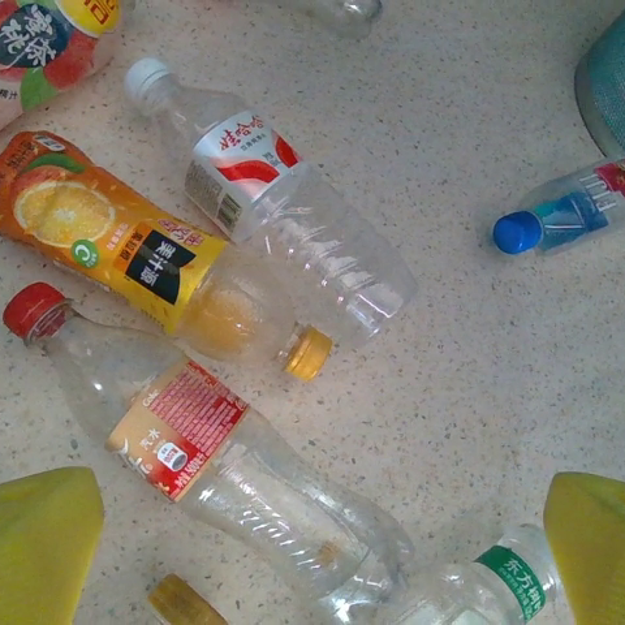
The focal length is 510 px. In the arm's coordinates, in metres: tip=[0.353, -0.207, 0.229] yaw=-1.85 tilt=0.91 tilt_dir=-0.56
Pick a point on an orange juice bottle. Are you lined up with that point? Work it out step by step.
Orange juice bottle: pixel (132, 248)
Going straight down, the gripper lands at: (203, 507)
Gap right in the picture ≈ -0.049 m
Gap up in the picture ≈ 0.125 m
Picture right, in the arm's axes = (cos(yaw), sin(yaw)) = (cos(-1.85), sin(-1.85)) = (-0.276, -0.961)
Picture up, in the arm's axes = (-sin(yaw), cos(yaw)) = (0.961, -0.276)
Move = gap right × picture right + gap up × picture up = -0.049 × (-0.276, -0.961) + 0.125 × (0.961, -0.276) = (0.134, 0.013) m
Goal = tip + move = (0.353, -0.207) + (0.134, 0.013) = (0.487, -0.194) m
Length of the move = √(0.134² + 0.013²) = 0.135 m
Lined up (within 0.02 m)? 0.135 ≥ 0.02, so no
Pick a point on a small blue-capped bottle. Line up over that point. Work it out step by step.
Small blue-capped bottle: pixel (574, 216)
Going straight down, the gripper lands at: (203, 507)
Gap right in the picture ≈ 0.258 m
Gap up in the picture ≈ 0.209 m
Picture right, in the arm's axes = (cos(yaw), sin(yaw)) = (cos(-1.85), sin(-1.85)) = (-0.276, -0.961)
Picture up, in the arm's axes = (-sin(yaw), cos(yaw)) = (0.961, -0.276)
Move = gap right × picture right + gap up × picture up = 0.258 × (-0.276, -0.961) + 0.209 × (0.961, -0.276) = (0.130, -0.306) m
Goal = tip + move = (0.353, -0.207) + (0.130, -0.306) = (0.483, -0.513) m
Length of the move = √(0.130² + (-0.306)²) = 0.332 m
Lined up before the move (within 0.02 m)? 0.332 ≥ 0.02, so no
